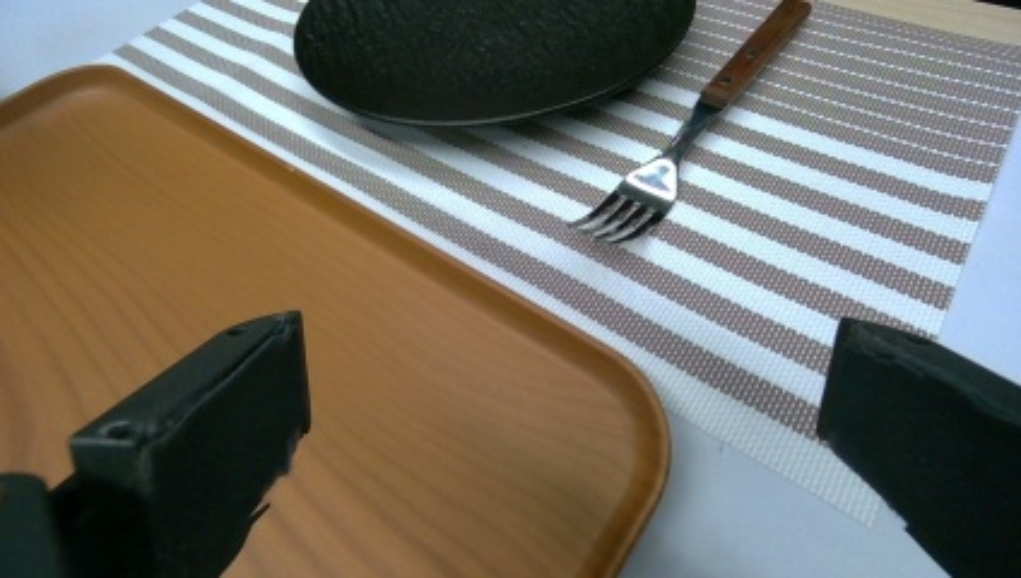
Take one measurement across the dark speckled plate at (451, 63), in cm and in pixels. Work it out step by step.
True span ≈ 17.2 cm
Edges: (299, 62), (658, 62)
Span in pixels = 658 - 299 = 359 px
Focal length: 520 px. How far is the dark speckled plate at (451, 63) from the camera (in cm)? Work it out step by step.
Depth = focal length · true span / span in pixels = 520 · 17.2 / 359 = 24.9 cm
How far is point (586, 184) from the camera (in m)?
0.222
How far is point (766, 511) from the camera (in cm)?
14.4
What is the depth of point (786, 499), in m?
0.146
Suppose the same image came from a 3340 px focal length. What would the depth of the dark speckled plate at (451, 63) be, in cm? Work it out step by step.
Depth = focal length · true span / span in pixels = 3340 · 17.2 / 359 = 160.0 cm
